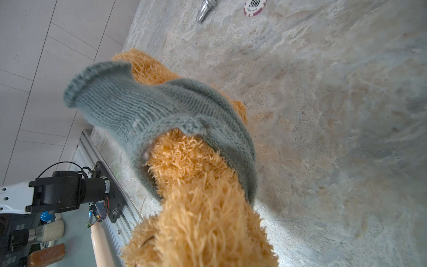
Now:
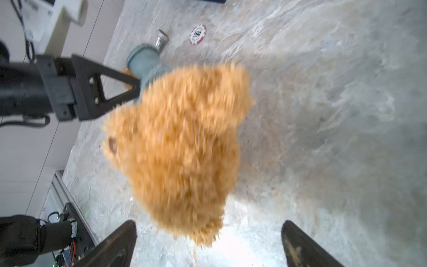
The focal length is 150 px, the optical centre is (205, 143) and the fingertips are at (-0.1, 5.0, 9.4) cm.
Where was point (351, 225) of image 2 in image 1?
[401, 235]
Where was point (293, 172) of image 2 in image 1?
[347, 176]
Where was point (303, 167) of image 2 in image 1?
[361, 174]
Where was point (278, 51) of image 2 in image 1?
[357, 42]
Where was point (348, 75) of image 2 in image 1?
out of view
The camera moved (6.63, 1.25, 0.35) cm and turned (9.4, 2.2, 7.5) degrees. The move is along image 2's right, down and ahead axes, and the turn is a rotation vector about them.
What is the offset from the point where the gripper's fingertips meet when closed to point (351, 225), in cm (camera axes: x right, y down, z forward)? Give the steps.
Match in image 1: (401, 235)
Lens distortion: small
With the camera's turn undone = (401, 235) rotated by (-9.4, -2.2, -7.5) degrees = (418, 238)
Parallax in x = 418 - 351 = 67 px
Pixels from centre = 418 - 205 = 213 px
Depth = (focal length * move right - pixels from centre * move ahead) / parallax = (150 * 6.63 - 213 * 0.35) / 67 = (994.5 - 74.55) / 67 = 919.95 / 67 = 13.7 cm
Right of the camera ~ 13.4 cm
Down from the camera ~ 6.9 cm
From the fingertips = (right, down, depth) - fingertips = (13.4, 6.9, 13.7) - (-0.1, 5.0, 9.4) = (13.5, 1.9, 4.3) cm
If I closed now, would that point be between the fingertips? no
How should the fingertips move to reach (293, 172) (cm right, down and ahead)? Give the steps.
Match in image 1: (347, 176)
Lens distortion: small
With the camera's turn undone = (347, 176) rotated by (-9.4, -2.2, -7.5) degrees = (346, 182)
Parallax in x = 346 - 293 = 53 px
Pixels from centre = 346 - 205 = 141 px
Depth = (focal length * move right - pixels from centre * move ahead) / parallax = (150 * 6.63 - 141 * 0.35) / 53 = (994.5 - 49.35) / 53 = 945.15 / 53 = 17.8 cm
Right of the camera ~ 10.4 cm
Down from the camera ~ 3.2 cm
From the fingertips = (right, down, depth) - fingertips = (10.4, 3.2, 17.8) - (-0.1, 5.0, 9.4) = (10.5, -1.8, 8.4) cm
If I closed now, would that point be between the fingertips? no
